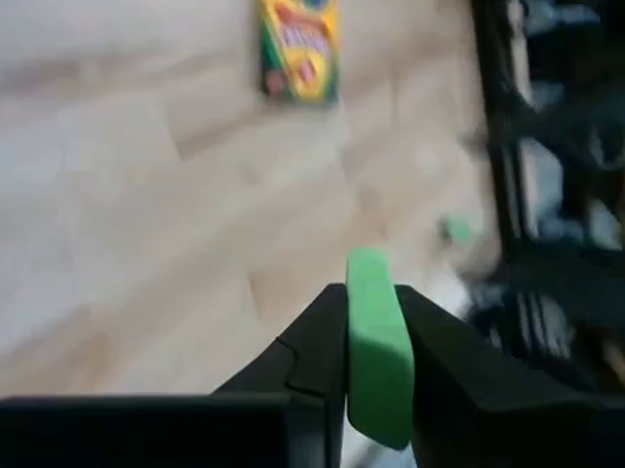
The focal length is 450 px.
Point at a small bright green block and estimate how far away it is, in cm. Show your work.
Pixel: (376, 342)
Opposite edges: (348, 349), (412, 348)
Apparent size = sqrt((412 - 348)^2 + (349 - 348)^2) = 64 px
True size: about 1.1 cm
Distance from the camera = focal length * true size / apparent size = 450 * 1.1 / 64 = 7.7 cm
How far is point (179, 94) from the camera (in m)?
0.251
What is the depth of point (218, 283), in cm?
28.0
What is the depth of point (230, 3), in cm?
27.2
